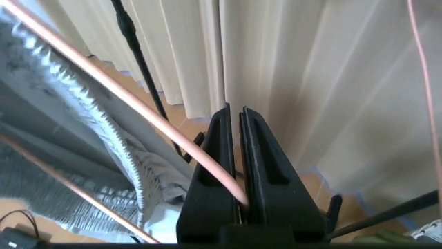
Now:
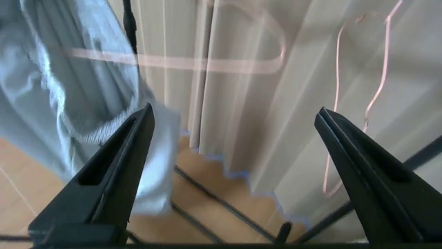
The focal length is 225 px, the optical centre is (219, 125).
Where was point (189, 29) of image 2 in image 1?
[194, 14]
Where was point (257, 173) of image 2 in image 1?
[296, 152]
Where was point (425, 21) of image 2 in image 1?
out of view
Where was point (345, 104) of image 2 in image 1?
[402, 66]
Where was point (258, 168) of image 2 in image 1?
[296, 147]
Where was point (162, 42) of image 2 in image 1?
[166, 33]
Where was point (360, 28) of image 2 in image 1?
out of view
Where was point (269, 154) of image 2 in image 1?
[307, 132]
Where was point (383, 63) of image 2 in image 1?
out of view
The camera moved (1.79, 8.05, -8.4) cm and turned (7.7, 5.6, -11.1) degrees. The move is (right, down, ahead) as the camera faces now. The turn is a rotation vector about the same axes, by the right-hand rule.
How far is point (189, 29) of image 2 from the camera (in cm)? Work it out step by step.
Same point in image 1: (194, 14)
Lens distortion: small
With the camera's turn undone = (194, 14) rotated by (-7.7, -5.6, 11.1) degrees = (192, 44)
Disparity in y = 44 − 29 = 15 px
Pixels from centre = 44 − 125 = -81 px
Depth = (focal length × move down − pixels from centre × move ahead) ÷ disparity = (225 × 8.05 − (-81) × (-8.4)) ÷ 15 = (1811.25 − 680.4) ÷ 15 = 1130.85 ÷ 15 = 75.4 cm
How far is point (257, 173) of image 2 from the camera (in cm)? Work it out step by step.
Same point in image 1: (296, 152)
Lens distortion: small
With the camera's turn undone = (296, 152) rotated by (-7.7, -5.6, 11.1) degrees = (265, 194)
Disparity in y = 194 − 173 = 21 px
Pixels from centre = 194 − 125 = 69 px
Depth = (focal length × move down − pixels from centre × move ahead) ÷ disparity = (225 × 8.05 − 69 × (-8.4)) ÷ 21 = (1811.25 − (-579.6)) ÷ 21 = 2390.85 ÷ 21 = 113.8 cm
